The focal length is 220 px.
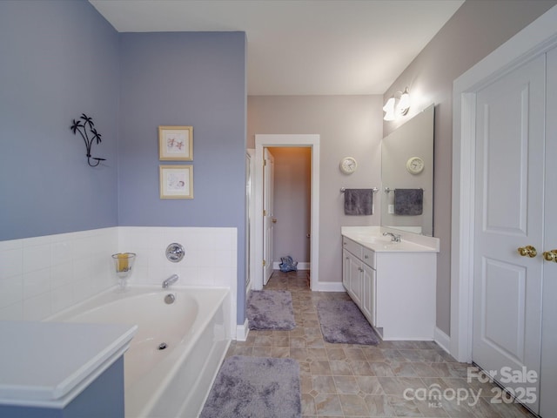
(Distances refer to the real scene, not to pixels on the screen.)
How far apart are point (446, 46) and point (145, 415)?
294 centimetres

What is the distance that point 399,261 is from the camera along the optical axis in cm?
195

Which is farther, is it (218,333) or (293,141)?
(293,141)

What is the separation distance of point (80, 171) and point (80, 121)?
347 mm

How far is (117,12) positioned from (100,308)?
2.23m

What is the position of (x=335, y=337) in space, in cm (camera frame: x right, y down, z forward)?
(50, 114, 198)

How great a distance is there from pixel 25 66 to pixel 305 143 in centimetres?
247

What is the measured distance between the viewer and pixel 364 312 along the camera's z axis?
7.28ft

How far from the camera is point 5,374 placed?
0.41 meters

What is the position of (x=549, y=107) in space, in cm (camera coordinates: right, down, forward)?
(143, -54, 118)

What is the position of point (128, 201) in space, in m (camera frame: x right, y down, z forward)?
(-1.33, -0.07, 1.98)

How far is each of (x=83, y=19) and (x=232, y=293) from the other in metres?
2.34

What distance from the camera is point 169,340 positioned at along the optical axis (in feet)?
5.58

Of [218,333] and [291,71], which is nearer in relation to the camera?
[218,333]

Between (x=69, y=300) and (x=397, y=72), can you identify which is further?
(x=397, y=72)

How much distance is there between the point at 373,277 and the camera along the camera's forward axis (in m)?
1.98

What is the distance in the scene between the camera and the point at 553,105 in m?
1.17

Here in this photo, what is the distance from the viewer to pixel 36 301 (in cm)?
132

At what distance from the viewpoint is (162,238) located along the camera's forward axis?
6.52 feet

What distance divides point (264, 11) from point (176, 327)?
8.29 ft

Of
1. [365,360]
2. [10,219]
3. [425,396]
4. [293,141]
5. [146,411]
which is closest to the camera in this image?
[146,411]

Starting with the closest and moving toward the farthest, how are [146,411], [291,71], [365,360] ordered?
[146,411]
[365,360]
[291,71]

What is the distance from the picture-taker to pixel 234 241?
196cm
